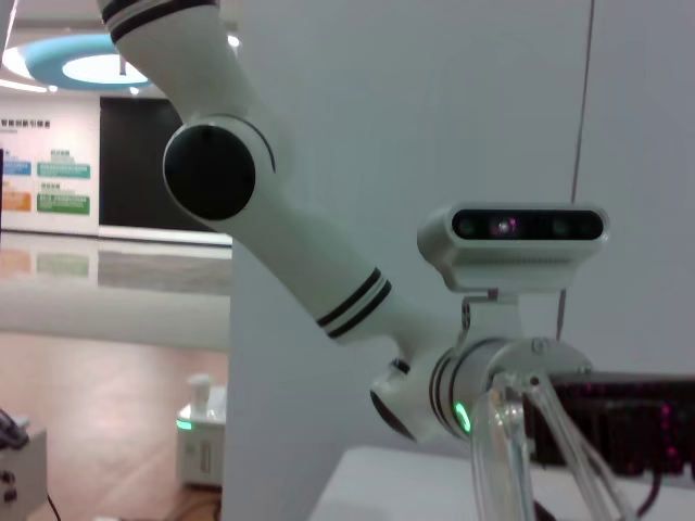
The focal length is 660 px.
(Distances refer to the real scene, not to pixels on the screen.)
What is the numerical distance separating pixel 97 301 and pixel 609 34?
4.814m

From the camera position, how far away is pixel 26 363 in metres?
3.559

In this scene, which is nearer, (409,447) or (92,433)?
(409,447)

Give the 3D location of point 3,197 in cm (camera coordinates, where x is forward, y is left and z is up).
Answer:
(766.8, 405.4, 76.7)

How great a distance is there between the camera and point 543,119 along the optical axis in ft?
2.329

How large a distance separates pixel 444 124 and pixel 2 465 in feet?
3.239

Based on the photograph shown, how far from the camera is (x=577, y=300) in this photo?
72.3 centimetres

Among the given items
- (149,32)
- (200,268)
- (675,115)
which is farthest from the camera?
(200,268)

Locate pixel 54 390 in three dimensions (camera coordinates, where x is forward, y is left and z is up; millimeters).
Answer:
(3170, 1433, -607)

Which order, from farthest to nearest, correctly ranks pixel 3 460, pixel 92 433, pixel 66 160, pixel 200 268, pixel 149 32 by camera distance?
pixel 66 160 → pixel 200 268 → pixel 92 433 → pixel 3 460 → pixel 149 32

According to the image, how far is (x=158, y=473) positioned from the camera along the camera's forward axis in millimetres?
2395

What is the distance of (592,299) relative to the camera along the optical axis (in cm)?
72.1

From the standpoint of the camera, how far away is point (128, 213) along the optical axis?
7.127m

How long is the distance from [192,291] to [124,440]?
2929 millimetres

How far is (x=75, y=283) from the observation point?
5.470 meters

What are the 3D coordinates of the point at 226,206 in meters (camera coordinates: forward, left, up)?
(0.394, 0.077, 0.034)

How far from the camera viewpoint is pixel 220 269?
6.500 metres

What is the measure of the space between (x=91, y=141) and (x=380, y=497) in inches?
294.26

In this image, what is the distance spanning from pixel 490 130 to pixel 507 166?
0.044 metres

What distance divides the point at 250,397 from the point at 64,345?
351.3 cm

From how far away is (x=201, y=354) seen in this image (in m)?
3.967

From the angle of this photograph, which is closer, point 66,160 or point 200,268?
point 200,268
